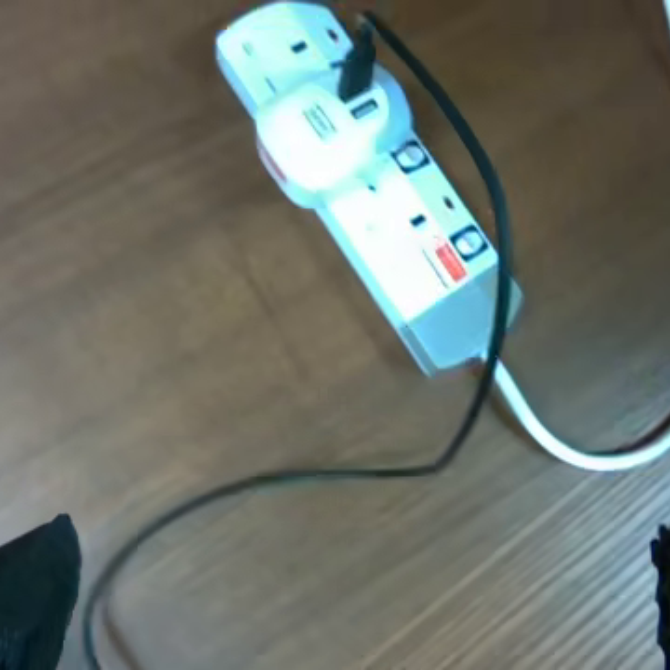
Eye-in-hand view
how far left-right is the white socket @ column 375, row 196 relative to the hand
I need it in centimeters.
right by 0.1

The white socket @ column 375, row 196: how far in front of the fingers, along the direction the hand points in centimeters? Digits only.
23.0

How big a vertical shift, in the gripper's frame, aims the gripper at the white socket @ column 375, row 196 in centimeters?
up by 0.8

